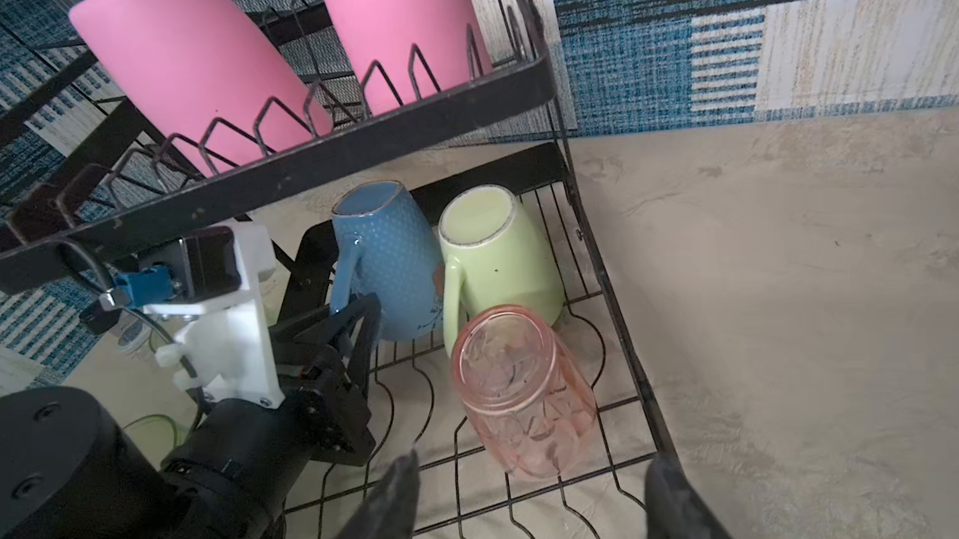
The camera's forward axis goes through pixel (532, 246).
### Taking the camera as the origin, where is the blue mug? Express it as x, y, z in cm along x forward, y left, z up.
(32.9, 11.0, -1.5)

